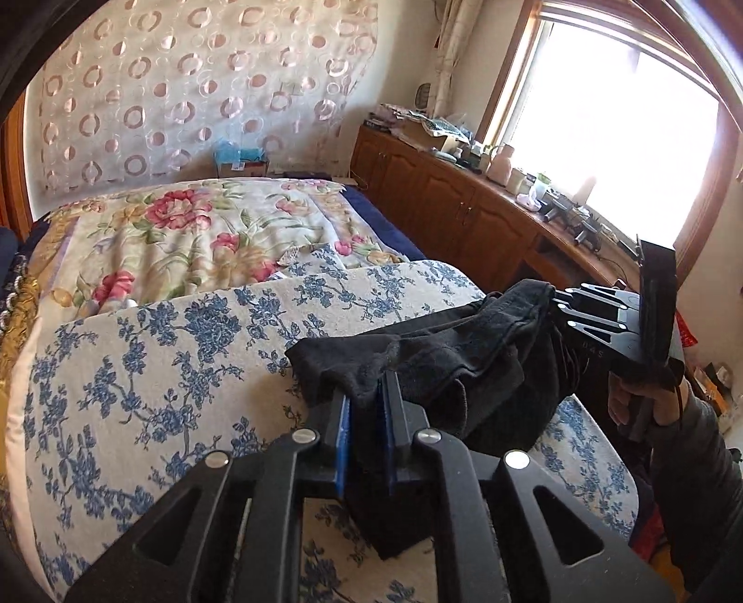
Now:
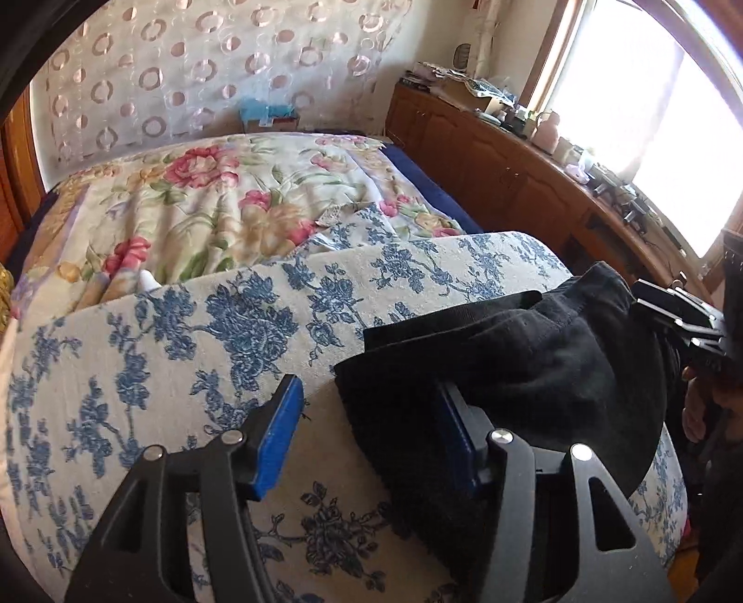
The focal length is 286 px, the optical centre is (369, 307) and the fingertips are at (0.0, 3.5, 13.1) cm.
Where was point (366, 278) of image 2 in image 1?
[289, 298]
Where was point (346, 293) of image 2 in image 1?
[275, 308]
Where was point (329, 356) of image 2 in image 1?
[260, 345]
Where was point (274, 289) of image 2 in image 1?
[228, 304]
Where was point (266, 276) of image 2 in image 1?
[223, 297]
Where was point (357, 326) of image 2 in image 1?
[279, 328]
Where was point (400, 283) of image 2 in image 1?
[314, 301]
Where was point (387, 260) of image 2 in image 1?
[306, 286]
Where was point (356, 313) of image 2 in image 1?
[280, 320]
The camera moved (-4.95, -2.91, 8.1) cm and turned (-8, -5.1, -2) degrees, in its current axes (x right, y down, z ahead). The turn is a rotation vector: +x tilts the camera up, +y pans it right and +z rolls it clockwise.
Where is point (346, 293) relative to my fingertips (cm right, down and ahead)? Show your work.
Match in image 1: (275, 308)
Lens distortion: too large to triangulate
Depth by eye ≈ 17.7 cm
Right of the camera = (x - centre x) · depth / focal length = (346 - 369) · 17.7 / 286 = -1.4 cm
Down from the camera = (y - centre y) · depth / focal length = (293 - 307) · 17.7 / 286 = -0.9 cm
From the fingertips = (right, down, depth) - fingertips = (-1.4, -0.9, 17.7) - (0.0, 3.5, 13.1) = (-1.4, -4.4, 4.6) cm
Between the fingers? no
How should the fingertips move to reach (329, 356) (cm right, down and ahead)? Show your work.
Match in image 1: (260, 345)
Lens distortion: small
Without the rotation = (260, 345) rotated by (8, 5.1, 2) degrees = (288, 301)
Shift in y = 301 - 356 = -55 px
Pixels from centre = 301 - 307 = -6 px
Depth = (focal length · move down - pixels from centre · move ahead) / shift = (286 · (-2.91) - (-6) · 8.1) / (-55) = (-832.26 - (-48.6)) / (-55) = -783.66 / (-55) = 14.2 cm
Right of the camera = (x - centre x) · depth / focal length = (329 - 369) · 14.2 / 286 = -2.0 cm
Down from the camera = (y - centre y) · depth / focal length = (356 - 307) · 14.2 / 286 = 2.4 cm
From the fingertips = (right, down, depth) - fingertips = (-2.0, 2.4, 14.2) - (0.0, 3.5, 13.1) = (-2.0, -1.1, 1.1) cm
Between the fingers? maybe
